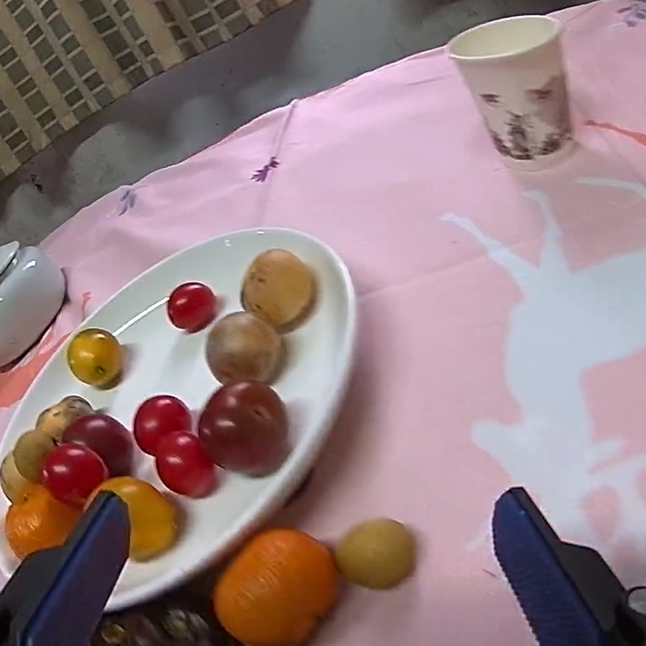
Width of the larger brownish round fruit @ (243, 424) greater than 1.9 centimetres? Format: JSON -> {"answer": true}
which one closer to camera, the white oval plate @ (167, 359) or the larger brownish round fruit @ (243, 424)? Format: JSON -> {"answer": "larger brownish round fruit"}
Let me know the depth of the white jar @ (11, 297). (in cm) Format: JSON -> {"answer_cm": 44.8}
